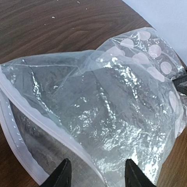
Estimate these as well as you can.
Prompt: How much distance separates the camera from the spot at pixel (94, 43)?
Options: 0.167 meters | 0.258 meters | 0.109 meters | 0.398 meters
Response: 0.258 meters

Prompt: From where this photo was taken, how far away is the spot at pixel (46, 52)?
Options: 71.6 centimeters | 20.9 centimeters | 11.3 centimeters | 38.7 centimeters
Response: 20.9 centimeters

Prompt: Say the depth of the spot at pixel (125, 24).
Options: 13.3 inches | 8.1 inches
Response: 13.3 inches

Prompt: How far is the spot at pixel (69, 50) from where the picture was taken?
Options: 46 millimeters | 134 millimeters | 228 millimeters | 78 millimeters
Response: 228 millimeters

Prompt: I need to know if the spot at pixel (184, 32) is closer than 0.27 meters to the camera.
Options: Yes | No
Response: No

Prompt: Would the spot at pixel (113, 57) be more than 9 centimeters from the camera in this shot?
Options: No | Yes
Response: Yes

